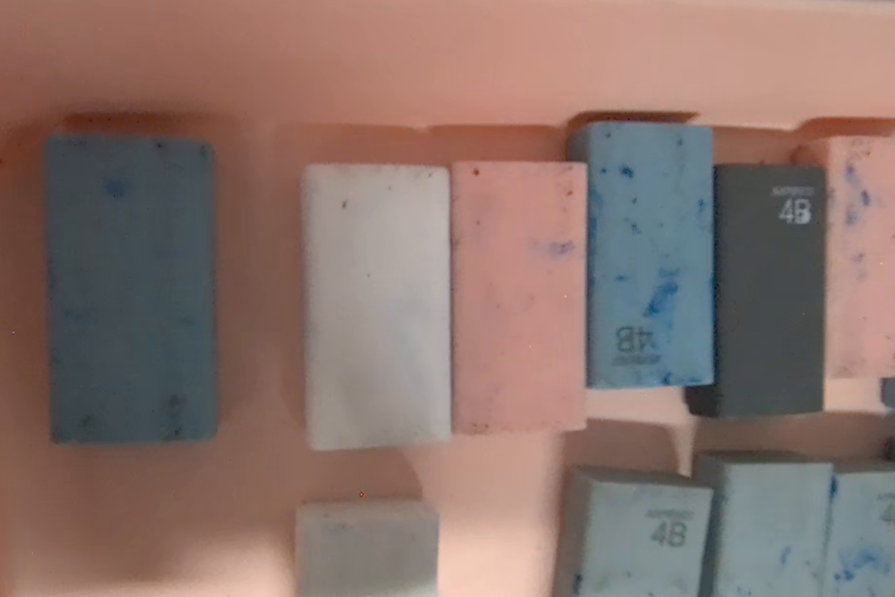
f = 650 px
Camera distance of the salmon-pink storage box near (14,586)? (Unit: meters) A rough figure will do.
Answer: 0.11 m
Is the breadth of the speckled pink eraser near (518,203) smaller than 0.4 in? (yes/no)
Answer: No
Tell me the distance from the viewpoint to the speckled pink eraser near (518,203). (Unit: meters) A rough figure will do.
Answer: 0.11 m
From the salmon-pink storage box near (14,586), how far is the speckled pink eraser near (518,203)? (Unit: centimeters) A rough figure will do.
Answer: 10 cm
